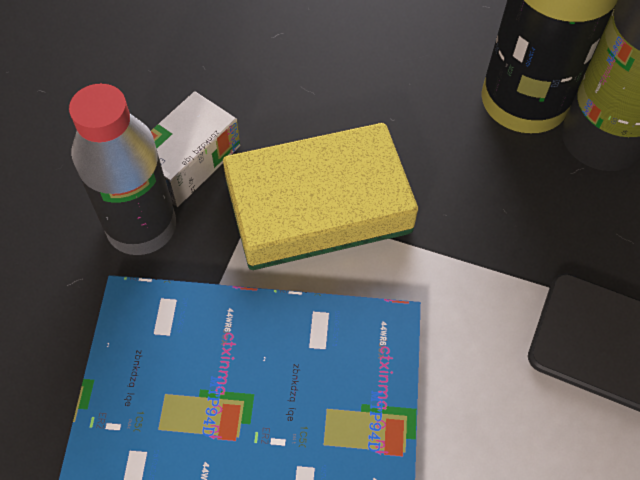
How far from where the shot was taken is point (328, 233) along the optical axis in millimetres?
509

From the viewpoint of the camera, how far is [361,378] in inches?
18.80

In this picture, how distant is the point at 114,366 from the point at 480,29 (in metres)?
0.379

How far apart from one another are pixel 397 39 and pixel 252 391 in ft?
1.005

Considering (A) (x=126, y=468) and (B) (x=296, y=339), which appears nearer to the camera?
(A) (x=126, y=468)

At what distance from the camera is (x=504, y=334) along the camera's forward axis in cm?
50.6

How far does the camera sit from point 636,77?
1.599 ft

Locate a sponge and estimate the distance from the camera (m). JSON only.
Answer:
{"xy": [319, 195], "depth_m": 0.519}

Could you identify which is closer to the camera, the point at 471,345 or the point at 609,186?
the point at 471,345

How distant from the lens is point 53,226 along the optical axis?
1.780 feet

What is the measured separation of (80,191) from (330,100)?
0.191m

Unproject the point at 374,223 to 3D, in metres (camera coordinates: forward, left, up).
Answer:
(0.513, -0.035, 0.011)

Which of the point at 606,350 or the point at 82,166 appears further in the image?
the point at 606,350

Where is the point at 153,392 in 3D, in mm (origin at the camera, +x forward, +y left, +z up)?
(472, 98, -89)

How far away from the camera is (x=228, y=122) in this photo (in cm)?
54.5

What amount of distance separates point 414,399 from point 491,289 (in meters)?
0.096

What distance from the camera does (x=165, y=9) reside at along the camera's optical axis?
0.640m

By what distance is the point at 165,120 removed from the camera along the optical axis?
545 mm
